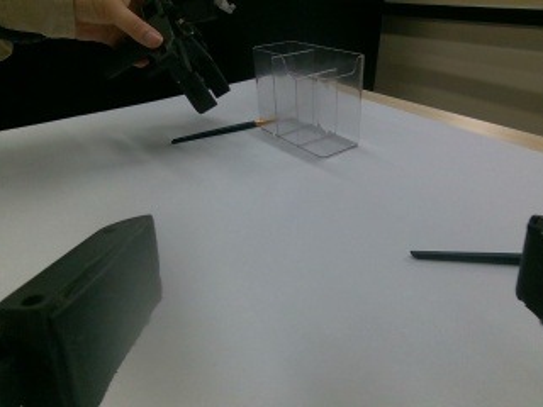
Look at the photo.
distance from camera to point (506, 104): 1.328m
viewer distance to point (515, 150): 0.382m
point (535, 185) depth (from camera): 0.318m
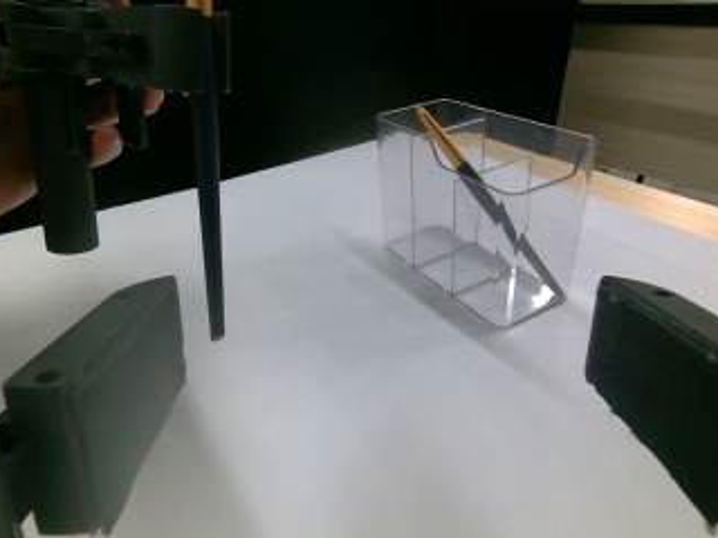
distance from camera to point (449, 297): 0.312m
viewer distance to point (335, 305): 0.312m
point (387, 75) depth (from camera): 1.003m
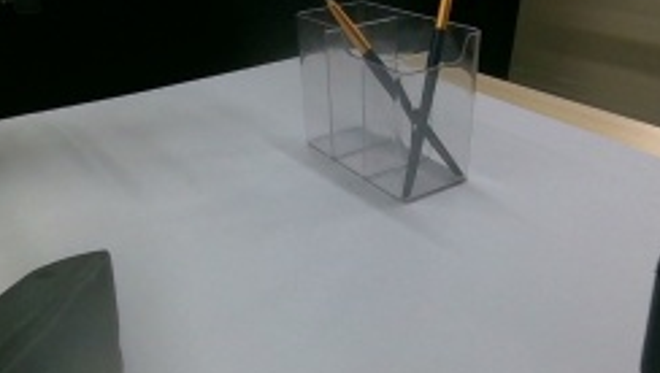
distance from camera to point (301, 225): 0.359m
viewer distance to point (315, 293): 0.298m
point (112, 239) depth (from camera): 0.356m
